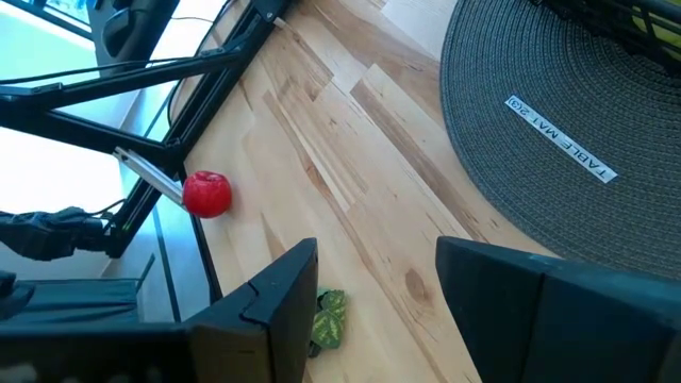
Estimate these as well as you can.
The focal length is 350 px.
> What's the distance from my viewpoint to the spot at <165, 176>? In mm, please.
Around 569 millimetres.
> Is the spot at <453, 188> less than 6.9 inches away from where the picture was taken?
No.
